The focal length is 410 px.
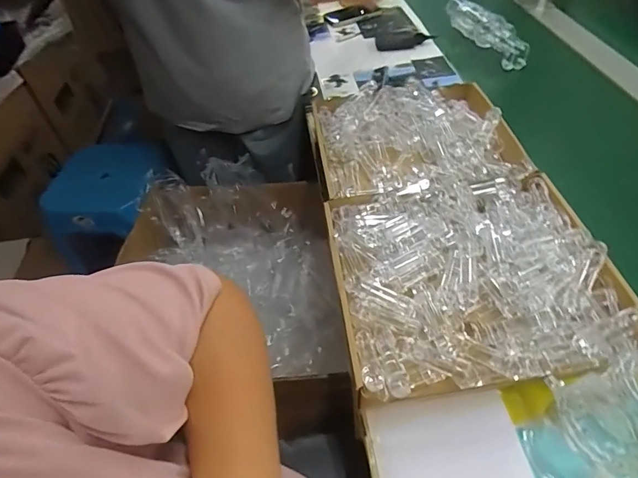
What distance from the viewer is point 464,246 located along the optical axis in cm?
49.7

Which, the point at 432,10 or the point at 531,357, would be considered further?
the point at 432,10

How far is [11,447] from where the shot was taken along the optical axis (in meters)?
0.192

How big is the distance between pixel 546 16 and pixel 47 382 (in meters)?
1.318

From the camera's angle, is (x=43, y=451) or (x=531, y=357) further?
(x=531, y=357)

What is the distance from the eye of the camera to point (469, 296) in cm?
47.8

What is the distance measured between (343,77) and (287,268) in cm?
44.9

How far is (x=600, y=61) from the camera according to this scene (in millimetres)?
1012

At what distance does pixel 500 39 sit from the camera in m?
0.963

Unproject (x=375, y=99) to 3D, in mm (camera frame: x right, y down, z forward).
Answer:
(102, -250, 730)

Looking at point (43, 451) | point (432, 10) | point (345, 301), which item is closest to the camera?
point (43, 451)

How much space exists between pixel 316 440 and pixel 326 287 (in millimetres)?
248

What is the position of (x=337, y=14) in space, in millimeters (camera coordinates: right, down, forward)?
(53, -610, 1113)

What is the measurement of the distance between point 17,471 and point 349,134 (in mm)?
619

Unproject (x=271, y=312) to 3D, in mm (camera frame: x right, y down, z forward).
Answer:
(-86, 137, 761)

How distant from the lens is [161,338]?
28.8 cm

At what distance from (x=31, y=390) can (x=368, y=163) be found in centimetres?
57.0

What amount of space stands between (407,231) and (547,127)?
3.212 ft

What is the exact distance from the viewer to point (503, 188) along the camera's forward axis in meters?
0.541

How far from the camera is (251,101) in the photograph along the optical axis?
83.1cm

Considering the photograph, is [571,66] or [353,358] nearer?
[353,358]

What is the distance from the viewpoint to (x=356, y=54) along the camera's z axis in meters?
1.049

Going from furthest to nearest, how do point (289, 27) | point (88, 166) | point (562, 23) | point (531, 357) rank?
point (88, 166) → point (562, 23) → point (289, 27) → point (531, 357)
